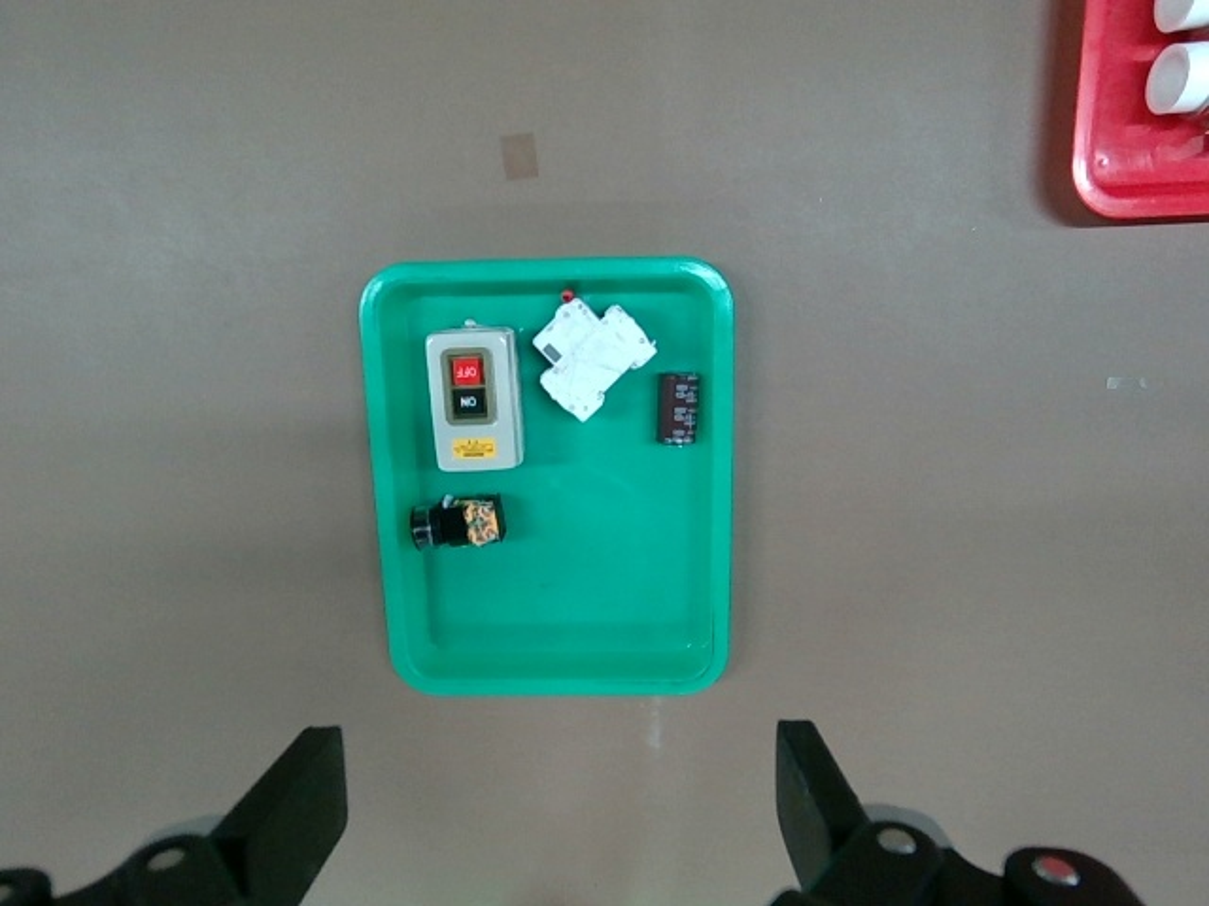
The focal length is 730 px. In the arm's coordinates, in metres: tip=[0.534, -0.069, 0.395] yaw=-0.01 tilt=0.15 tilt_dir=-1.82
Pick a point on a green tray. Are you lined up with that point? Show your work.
Green tray: pixel (601, 595)
Going straight down, the gripper lands at: (615, 419)
Error right in the image ≈ -0.014 m
Error up in the image ≈ -0.142 m
Image right, in the arm's axes = (cos(yaw), sin(yaw)) = (cos(-0.01), sin(-0.01)) = (1.000, -0.010)
Image up, in the arm's axes = (-sin(yaw), cos(yaw)) = (0.010, 1.000)
Move = error right × image right + error up × image up = -0.014 × (1.000, -0.010) + (-0.142) × (0.010, 1.000) = (-0.015, -0.142) m
Target = tip + move = (0.534, -0.069) + (-0.015, -0.142) = (0.519, -0.211) m
Distance to move = √((-0.015)² + (-0.142)²) = 0.143 m
Lined up (within 0.02 m)? 0.143 ≥ 0.02, so no
